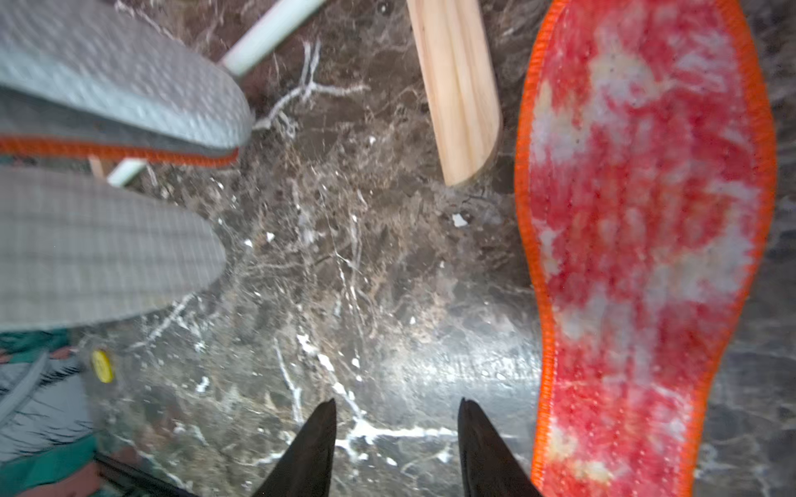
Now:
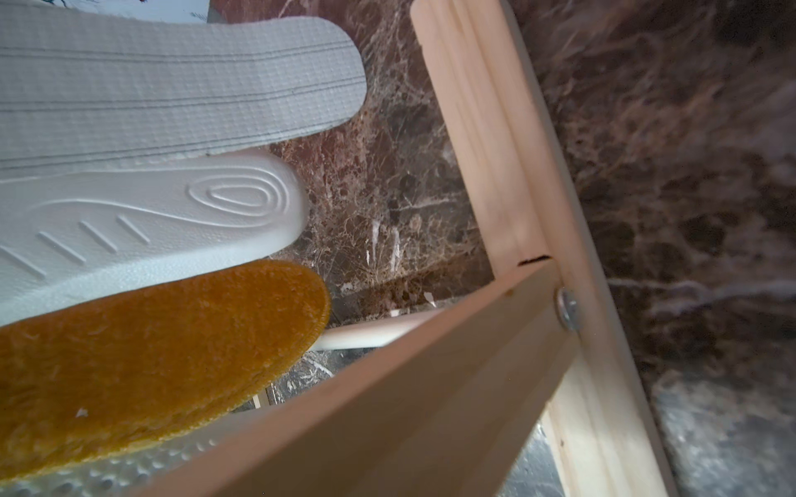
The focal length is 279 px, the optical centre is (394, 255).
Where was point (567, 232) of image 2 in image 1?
out of view
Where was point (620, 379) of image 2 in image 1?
out of view
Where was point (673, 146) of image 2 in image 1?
out of view
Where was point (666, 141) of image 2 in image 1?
out of view
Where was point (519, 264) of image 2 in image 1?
out of view
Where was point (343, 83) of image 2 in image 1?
out of view
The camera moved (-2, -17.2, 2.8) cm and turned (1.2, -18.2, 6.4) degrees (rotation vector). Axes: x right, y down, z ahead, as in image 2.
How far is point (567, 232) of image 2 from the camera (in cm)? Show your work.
Match in image 1: out of view, so can't triangulate
Depth by eye ~ 8.6 cm
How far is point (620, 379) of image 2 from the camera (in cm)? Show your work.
Match in image 1: out of view, so can't triangulate
Depth by eye ~ 8.3 cm
